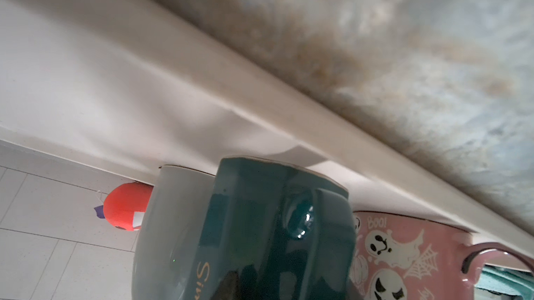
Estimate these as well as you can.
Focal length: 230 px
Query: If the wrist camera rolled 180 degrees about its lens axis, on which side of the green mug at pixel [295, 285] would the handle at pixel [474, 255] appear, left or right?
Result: left
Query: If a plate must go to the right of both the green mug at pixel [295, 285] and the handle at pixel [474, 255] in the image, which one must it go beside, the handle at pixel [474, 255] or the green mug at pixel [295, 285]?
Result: the handle
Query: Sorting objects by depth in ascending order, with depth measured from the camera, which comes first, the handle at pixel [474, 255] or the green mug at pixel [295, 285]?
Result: the green mug
